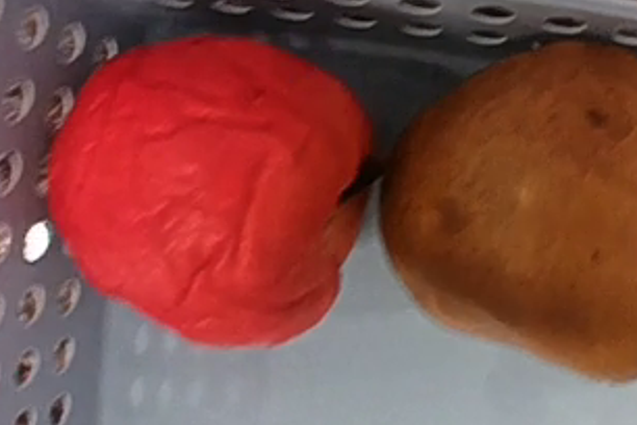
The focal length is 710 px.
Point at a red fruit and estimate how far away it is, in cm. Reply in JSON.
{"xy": [202, 161], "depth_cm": 11.7}
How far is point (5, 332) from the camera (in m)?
0.133
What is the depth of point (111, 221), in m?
0.120
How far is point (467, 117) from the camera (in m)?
0.133
